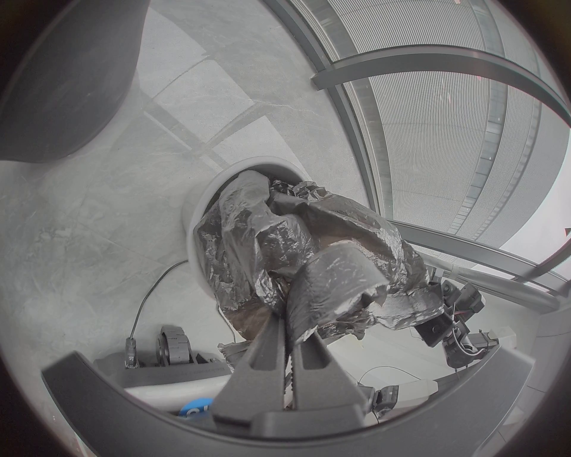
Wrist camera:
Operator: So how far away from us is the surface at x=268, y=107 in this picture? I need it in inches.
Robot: 16.3 inches
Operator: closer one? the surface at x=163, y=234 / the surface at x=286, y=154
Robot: The surface at x=163, y=234
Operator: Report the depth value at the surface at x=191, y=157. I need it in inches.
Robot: 12.5 inches
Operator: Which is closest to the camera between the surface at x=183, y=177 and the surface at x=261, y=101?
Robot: The surface at x=183, y=177
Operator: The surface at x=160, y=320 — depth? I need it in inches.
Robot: 12.8 inches
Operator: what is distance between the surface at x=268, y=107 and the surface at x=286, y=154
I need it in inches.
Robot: 6.7 inches
